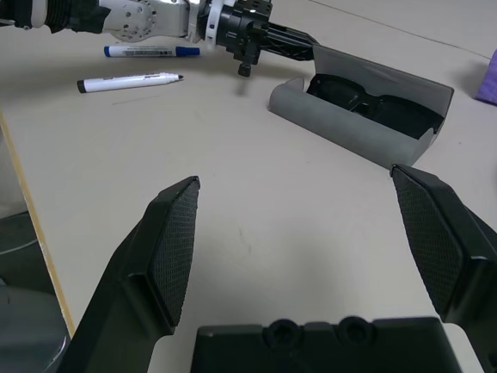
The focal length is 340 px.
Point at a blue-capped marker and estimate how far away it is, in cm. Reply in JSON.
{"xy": [142, 51], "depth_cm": 43.6}
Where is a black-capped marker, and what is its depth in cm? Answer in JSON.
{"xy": [125, 83], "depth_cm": 37.3}
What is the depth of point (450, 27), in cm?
59.3
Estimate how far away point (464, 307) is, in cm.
8.4
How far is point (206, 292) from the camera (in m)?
0.201
